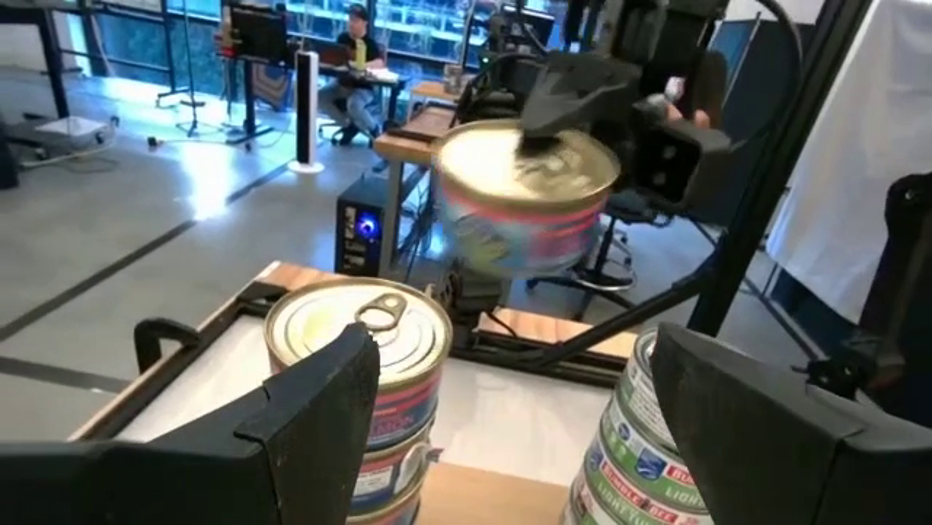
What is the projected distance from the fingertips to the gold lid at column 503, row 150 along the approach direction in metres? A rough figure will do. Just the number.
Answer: 0.14
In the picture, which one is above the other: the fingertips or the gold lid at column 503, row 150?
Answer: the gold lid at column 503, row 150
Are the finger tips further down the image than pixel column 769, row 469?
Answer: no
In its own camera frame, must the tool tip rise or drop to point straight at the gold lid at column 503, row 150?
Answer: up
